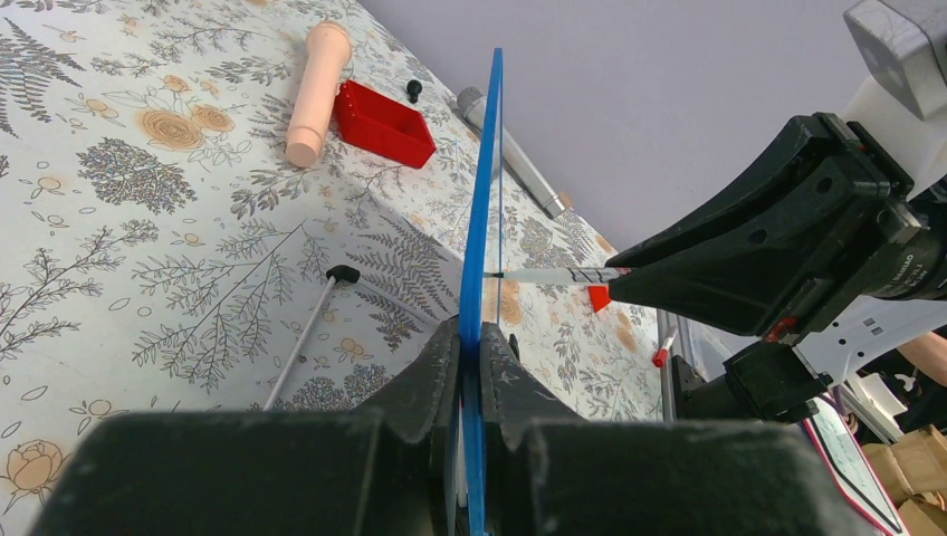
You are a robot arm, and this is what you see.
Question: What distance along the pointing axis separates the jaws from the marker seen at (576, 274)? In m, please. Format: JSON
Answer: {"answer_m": 0.089}

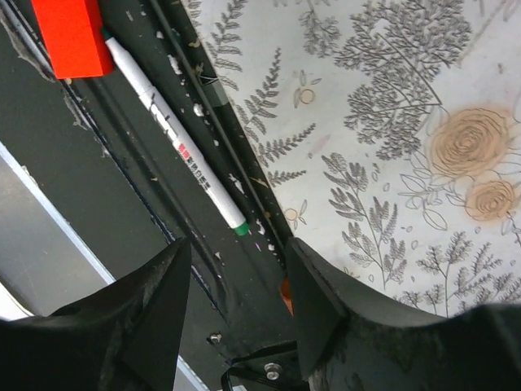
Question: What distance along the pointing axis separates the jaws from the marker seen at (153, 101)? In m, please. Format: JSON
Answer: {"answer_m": 0.075}

